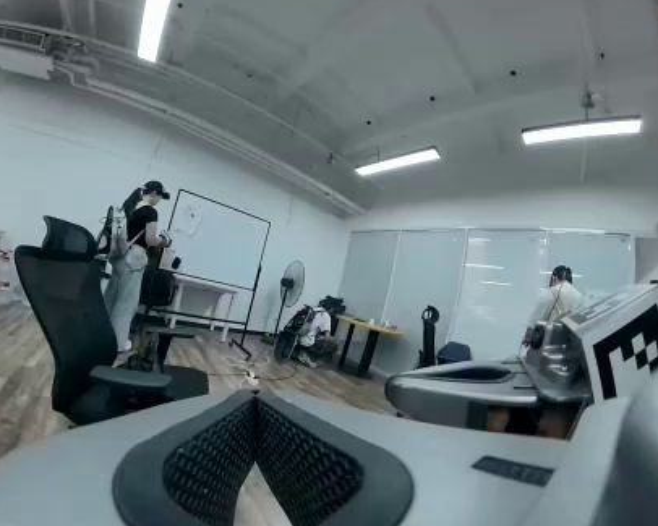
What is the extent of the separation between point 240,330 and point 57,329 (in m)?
3.391

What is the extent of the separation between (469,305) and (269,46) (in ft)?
14.096

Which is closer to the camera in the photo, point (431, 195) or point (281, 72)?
point (281, 72)

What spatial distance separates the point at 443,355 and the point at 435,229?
195.7 centimetres

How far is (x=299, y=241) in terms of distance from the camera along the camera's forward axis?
4515 millimetres

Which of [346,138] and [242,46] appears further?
[346,138]

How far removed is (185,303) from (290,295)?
169.5cm

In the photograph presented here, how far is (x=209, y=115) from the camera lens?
308.6 cm

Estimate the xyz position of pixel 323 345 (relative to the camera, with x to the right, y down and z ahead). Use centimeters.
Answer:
(-4.7, 111.8, 327.6)

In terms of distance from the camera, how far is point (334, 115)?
3.786 metres

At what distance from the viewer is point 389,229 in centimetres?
460.0

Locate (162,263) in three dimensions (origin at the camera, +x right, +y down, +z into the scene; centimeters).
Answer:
(-170.7, -0.3, 214.9)

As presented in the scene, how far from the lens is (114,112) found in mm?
2251

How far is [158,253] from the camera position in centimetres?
217.0

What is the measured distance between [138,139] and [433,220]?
471.6 centimetres

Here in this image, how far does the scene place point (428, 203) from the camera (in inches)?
166.43

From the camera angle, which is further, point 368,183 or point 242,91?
point 368,183

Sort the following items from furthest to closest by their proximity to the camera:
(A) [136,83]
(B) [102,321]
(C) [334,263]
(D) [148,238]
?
(C) [334,263], (A) [136,83], (D) [148,238], (B) [102,321]

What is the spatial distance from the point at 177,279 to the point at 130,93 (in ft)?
8.294

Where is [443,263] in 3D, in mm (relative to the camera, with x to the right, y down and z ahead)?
(1748, -2, 3796)

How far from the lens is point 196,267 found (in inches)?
95.48

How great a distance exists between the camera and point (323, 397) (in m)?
2.338

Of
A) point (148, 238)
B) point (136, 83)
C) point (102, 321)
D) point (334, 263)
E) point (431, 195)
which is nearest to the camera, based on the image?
point (102, 321)
